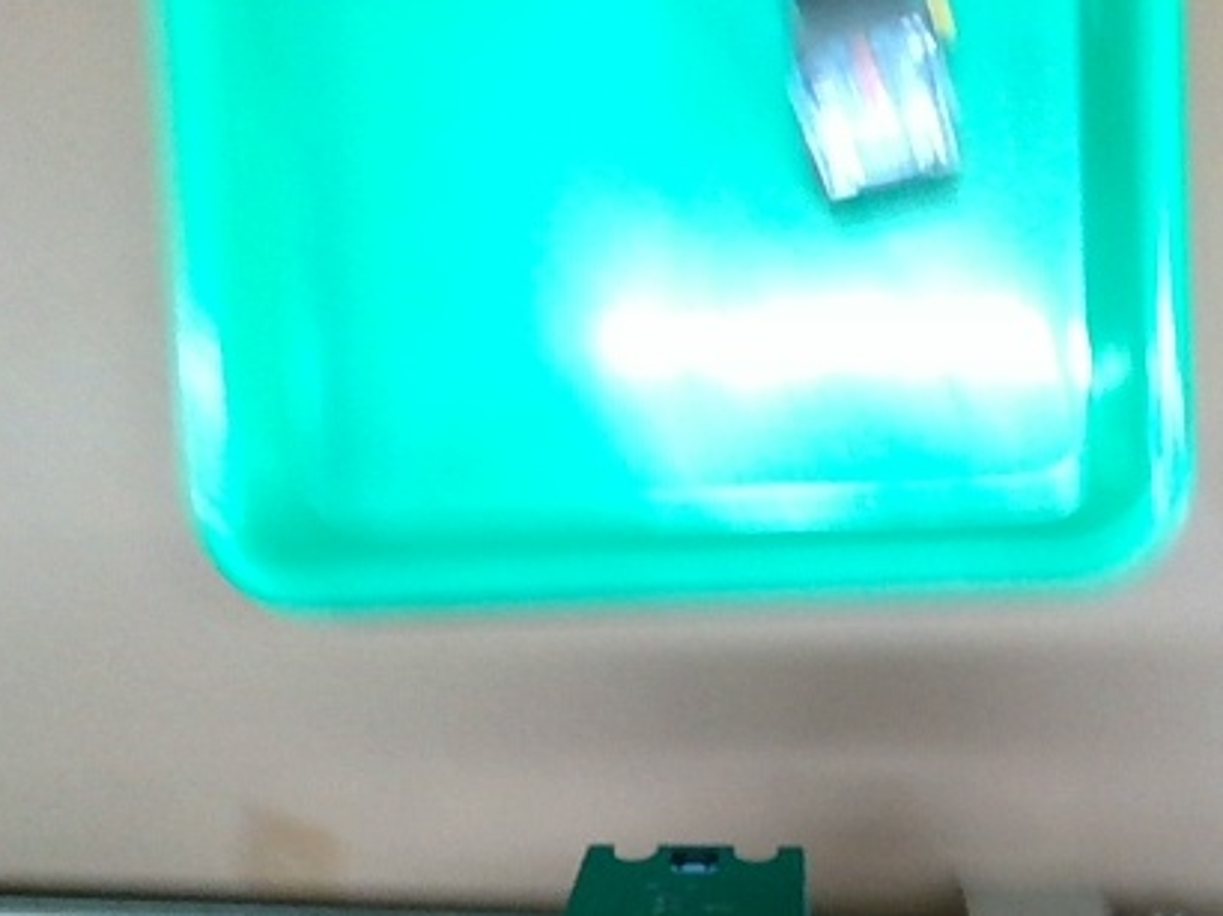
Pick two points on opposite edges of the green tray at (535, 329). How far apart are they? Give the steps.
Physical size ≈ 25.0 cm
Edges: (175, 244), (1186, 222)
Apparent size = √((1186 − 175)² + (244 − 222)²) = 1011 px
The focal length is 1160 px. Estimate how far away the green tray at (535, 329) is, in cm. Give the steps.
Depth = focal length × physical size ÷ apparent size = 1160 × 25.0 ÷ 1011 = 28.7 cm
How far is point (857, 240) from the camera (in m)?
0.296
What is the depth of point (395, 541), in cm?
30.8
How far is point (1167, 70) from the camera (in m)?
0.266
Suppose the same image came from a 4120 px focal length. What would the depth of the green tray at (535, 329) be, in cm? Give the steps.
Depth = focal length × physical size ÷ apparent size = 4120 × 25.0 ÷ 1011 = 101.9 cm
